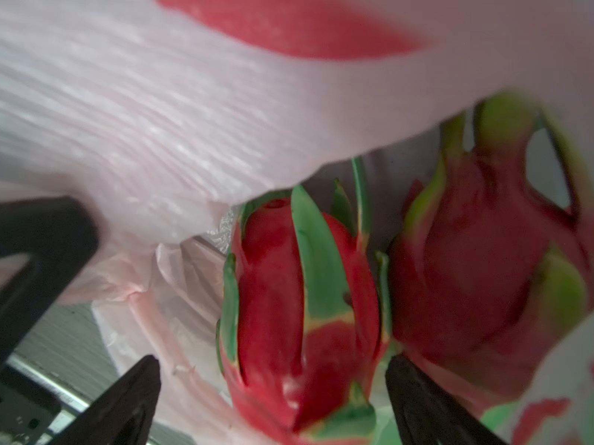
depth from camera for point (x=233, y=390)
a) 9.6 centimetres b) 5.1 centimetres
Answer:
a)
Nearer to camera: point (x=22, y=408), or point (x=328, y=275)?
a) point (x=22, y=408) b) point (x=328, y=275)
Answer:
b)
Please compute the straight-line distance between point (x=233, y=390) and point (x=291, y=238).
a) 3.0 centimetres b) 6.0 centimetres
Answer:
b)
